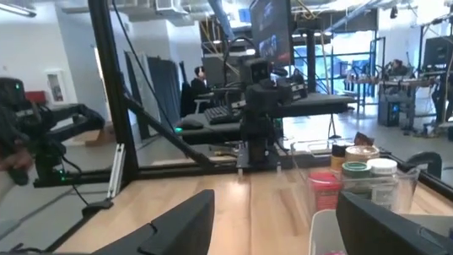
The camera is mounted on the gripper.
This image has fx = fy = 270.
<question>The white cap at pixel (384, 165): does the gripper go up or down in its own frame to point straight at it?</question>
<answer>It's down in the gripper's frame.</answer>
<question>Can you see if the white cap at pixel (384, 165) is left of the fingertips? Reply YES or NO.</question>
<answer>NO</answer>
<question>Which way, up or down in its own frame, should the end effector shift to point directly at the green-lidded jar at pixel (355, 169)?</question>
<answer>Move down.</answer>
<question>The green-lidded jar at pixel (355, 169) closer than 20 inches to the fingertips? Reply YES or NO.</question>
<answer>YES</answer>
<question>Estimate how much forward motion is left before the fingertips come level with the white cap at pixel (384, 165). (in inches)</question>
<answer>11.3 inches from the fingertips.</answer>
